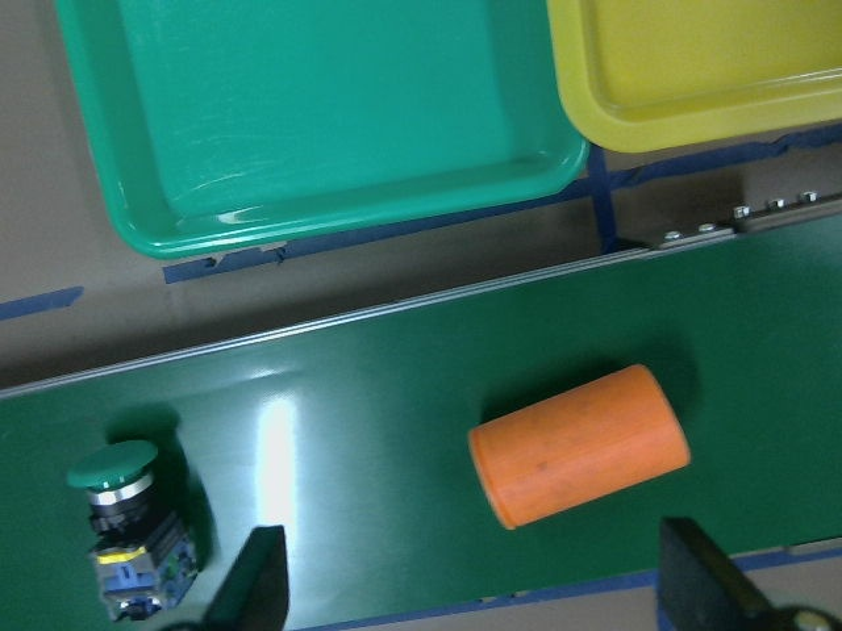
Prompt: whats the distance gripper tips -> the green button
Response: approximately 7.8in

